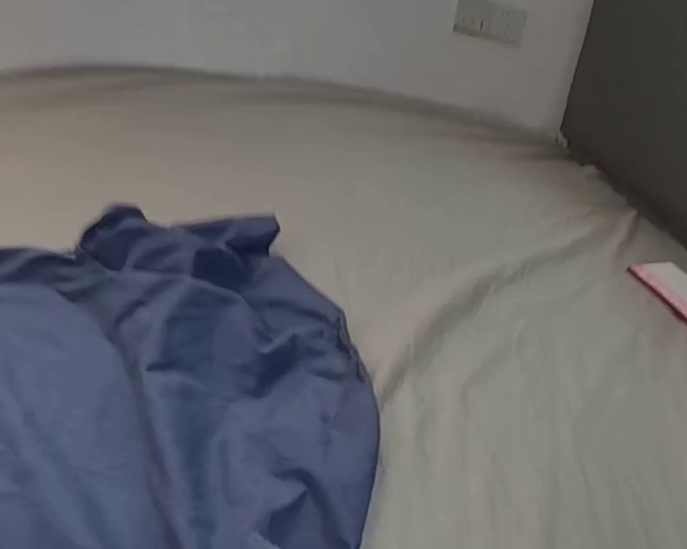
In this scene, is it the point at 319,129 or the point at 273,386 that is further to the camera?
the point at 319,129

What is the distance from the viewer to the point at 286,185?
606 millimetres

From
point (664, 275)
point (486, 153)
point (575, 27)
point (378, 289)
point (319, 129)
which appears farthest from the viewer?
point (575, 27)

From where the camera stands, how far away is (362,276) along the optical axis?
1.486 ft

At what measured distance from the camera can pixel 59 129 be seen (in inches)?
28.17

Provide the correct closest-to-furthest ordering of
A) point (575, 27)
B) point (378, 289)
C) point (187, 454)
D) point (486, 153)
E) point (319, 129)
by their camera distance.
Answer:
point (187, 454), point (378, 289), point (319, 129), point (486, 153), point (575, 27)

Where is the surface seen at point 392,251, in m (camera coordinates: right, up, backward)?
(0.049, 0.024, -0.507)

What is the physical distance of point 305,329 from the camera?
35.1 cm

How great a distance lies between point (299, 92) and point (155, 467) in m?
0.979

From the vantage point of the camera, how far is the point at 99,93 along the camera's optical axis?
36.56 inches

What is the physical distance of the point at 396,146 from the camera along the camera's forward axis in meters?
0.836

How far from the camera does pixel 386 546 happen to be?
0.767 feet

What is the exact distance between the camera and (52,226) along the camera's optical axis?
0.451 metres

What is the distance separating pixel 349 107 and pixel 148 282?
31.16 inches

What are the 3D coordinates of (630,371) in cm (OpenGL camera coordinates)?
(27.3, -7.4, -42.6)

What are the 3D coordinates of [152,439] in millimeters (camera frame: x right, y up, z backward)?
(-105, -89, -251)

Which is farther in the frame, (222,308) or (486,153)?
(486,153)

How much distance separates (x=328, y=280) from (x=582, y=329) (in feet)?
0.831

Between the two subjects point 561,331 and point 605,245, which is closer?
point 561,331

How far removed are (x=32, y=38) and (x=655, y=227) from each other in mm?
1456

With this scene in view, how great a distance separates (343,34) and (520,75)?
459 millimetres

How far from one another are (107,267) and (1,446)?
16.2cm

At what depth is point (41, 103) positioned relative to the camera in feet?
2.818
